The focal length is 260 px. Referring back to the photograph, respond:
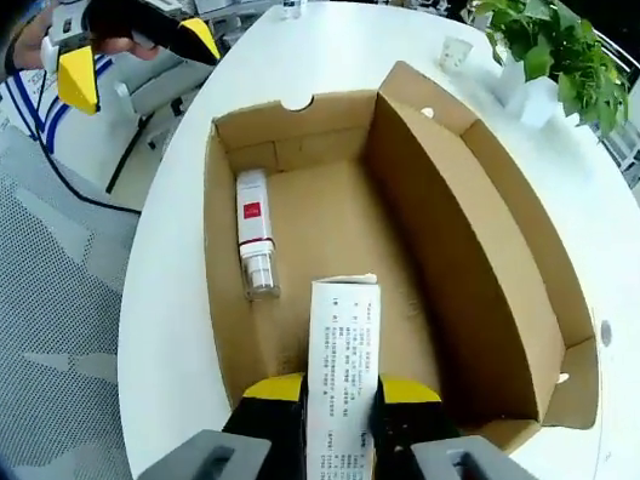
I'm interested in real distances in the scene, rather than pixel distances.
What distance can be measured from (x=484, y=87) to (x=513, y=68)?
0.116m

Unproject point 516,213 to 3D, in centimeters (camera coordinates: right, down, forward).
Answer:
(21.5, -3.3, 22.1)

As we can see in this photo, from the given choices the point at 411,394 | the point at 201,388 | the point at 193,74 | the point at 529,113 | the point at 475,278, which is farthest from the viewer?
the point at 193,74

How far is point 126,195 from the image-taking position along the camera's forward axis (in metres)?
1.264

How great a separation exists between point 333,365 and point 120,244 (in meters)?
0.289

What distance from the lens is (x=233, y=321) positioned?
0.144 m

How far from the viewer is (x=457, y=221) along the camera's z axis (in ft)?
0.492

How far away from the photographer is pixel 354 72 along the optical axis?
0.404 meters

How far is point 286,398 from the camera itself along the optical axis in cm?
7.7

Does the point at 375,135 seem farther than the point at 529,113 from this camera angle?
No

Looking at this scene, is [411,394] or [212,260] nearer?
[411,394]

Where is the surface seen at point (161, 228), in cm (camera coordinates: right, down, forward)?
(-17.6, -1.5, 24.6)

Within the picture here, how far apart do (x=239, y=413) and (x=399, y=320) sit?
0.159m

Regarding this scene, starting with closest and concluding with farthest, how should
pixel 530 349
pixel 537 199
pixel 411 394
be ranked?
1. pixel 411 394
2. pixel 530 349
3. pixel 537 199

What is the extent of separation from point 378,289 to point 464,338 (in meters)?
0.112

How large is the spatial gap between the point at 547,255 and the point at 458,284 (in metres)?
0.142

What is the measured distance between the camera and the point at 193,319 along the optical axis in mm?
200

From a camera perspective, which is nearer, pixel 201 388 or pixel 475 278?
pixel 475 278

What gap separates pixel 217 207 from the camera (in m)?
0.170

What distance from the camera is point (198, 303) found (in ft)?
0.679

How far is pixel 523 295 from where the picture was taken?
0.133 m

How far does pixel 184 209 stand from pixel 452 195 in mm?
259

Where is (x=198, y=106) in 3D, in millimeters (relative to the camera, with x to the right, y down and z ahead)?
(-212, -231, 362)
